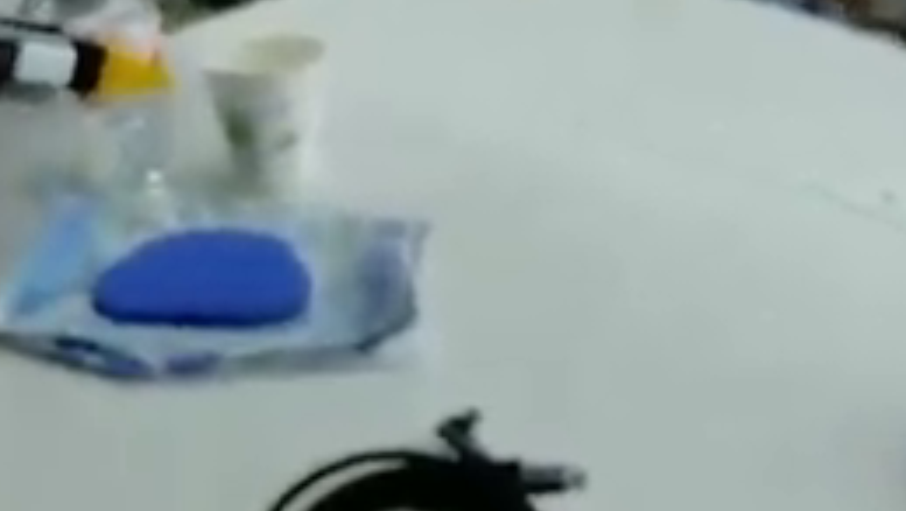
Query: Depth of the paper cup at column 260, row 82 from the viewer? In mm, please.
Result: That's 385 millimeters.
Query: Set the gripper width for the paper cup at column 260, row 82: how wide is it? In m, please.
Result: Around 0.056 meters across.
